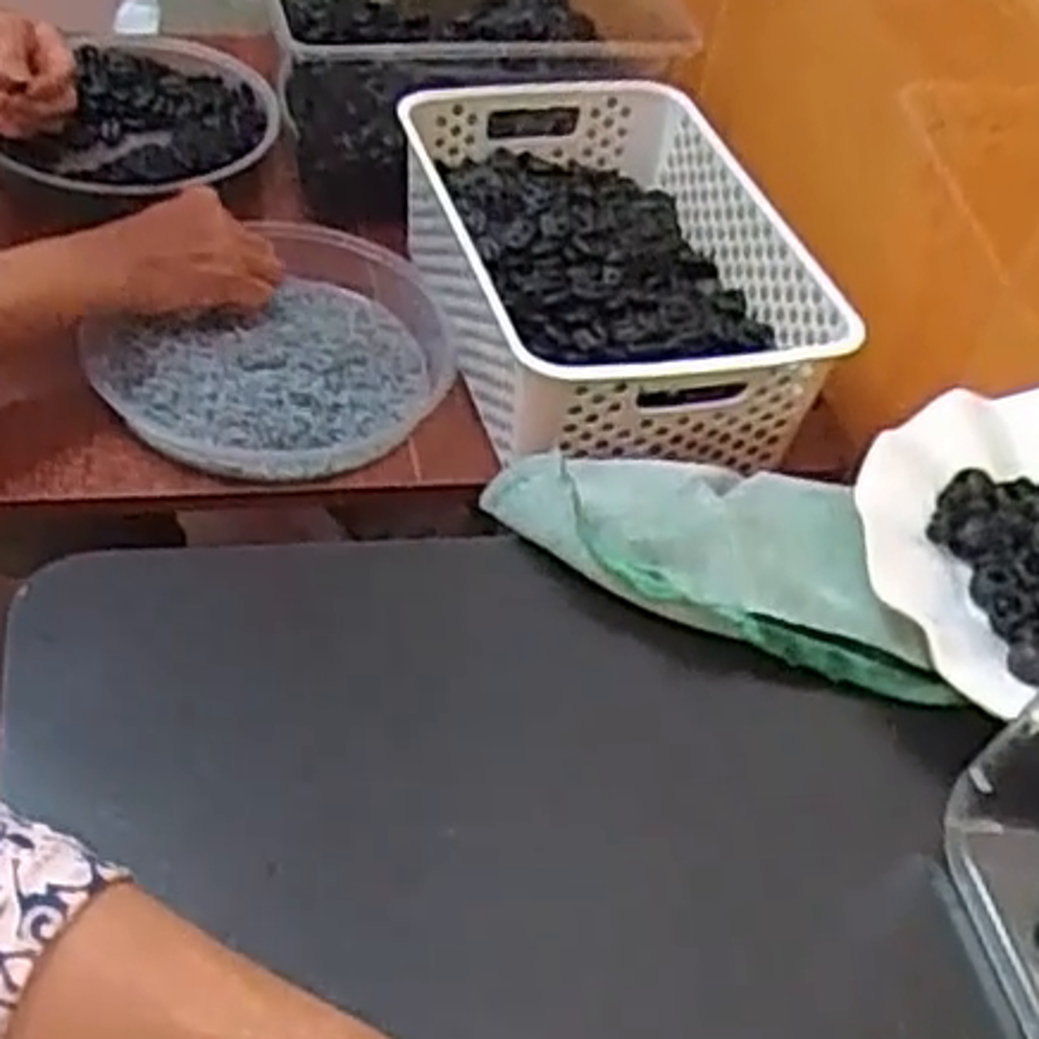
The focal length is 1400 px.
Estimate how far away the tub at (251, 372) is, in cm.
90.6
